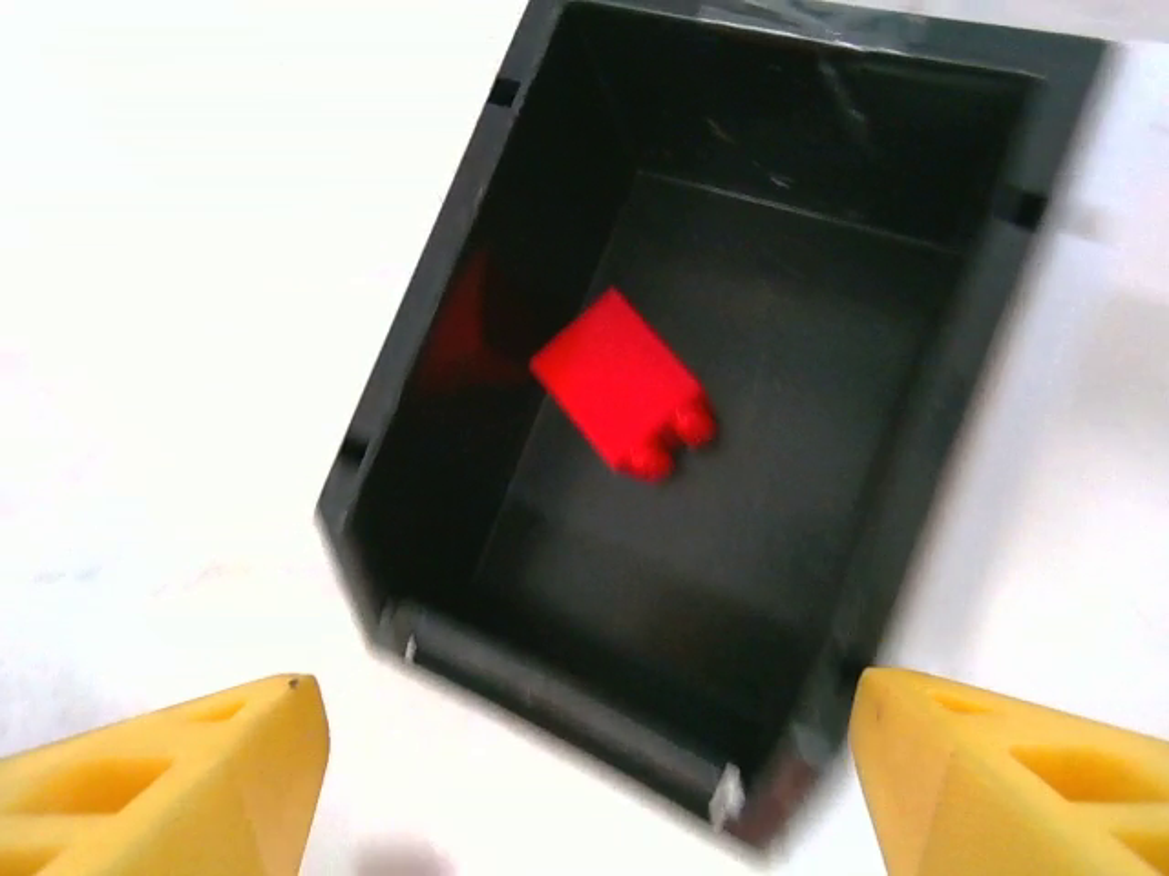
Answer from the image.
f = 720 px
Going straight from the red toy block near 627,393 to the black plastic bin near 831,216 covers 3 inches.
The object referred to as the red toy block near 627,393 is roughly 2 inches long.
